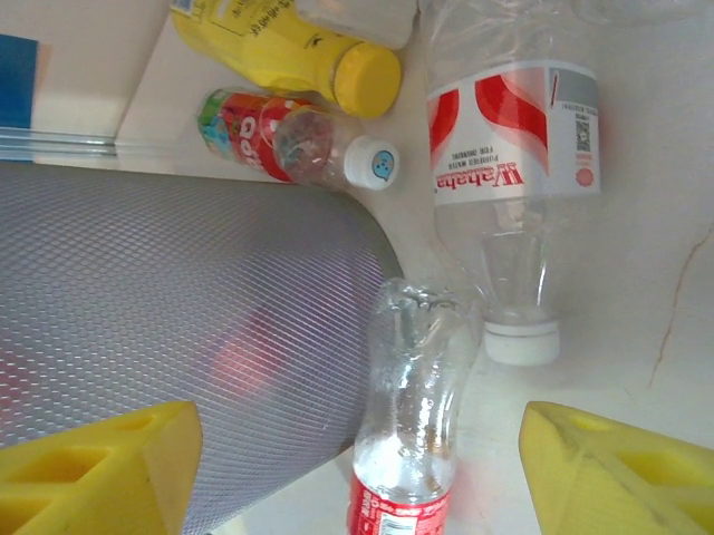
Imagine the robot picked up the yellow bottle seen at [302, 50] and placed it at the white-capped bottle seen at [513, 167]. Would it have moved the object closer to the camera or farther from the camera?
closer
If the robot picked up the white-capped bottle seen at [513, 167], which horizontal direction would it need to carry it to reach the yellow bottle seen at [302, 50]?
left
In the image, should the yellow bottle seen at [302, 50] move up or down to reach the white-capped bottle seen at [513, 167]?
down
